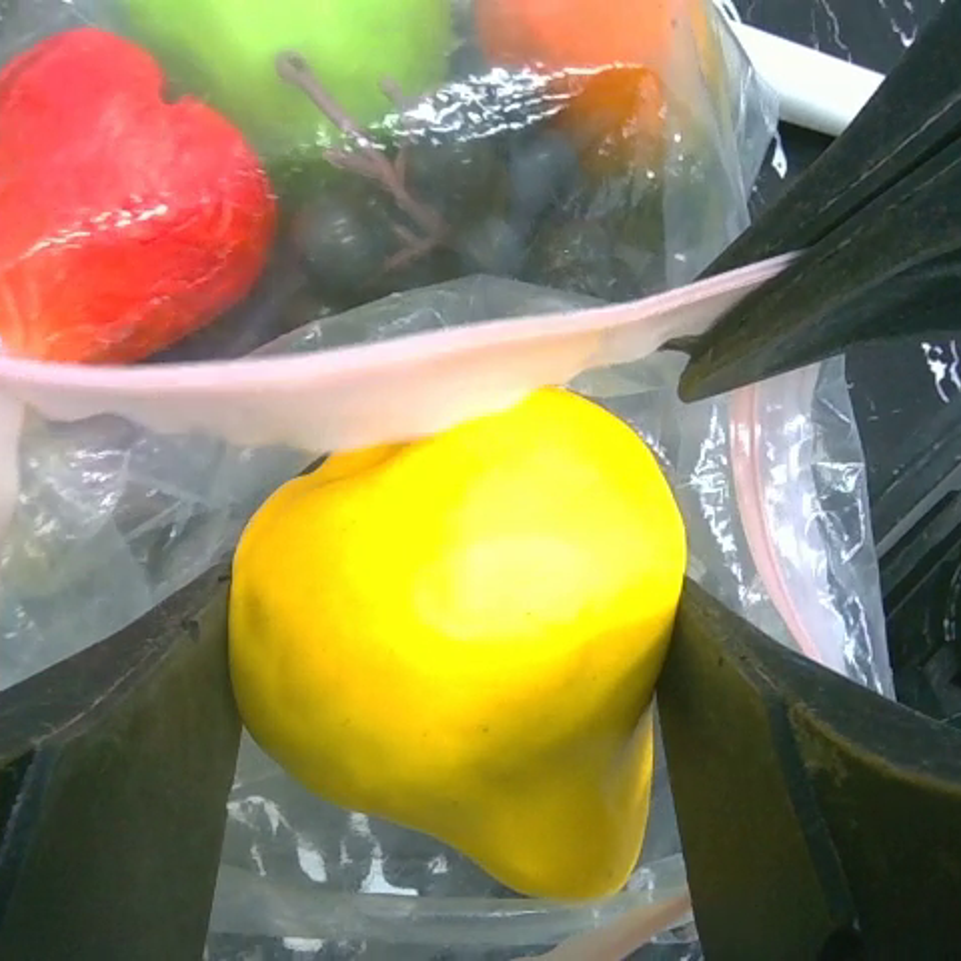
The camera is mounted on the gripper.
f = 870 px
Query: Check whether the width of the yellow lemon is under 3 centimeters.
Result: No.
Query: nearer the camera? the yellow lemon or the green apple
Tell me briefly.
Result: I'd say the yellow lemon.
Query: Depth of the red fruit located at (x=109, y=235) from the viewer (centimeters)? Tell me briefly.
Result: About 15.9 centimeters from the camera.
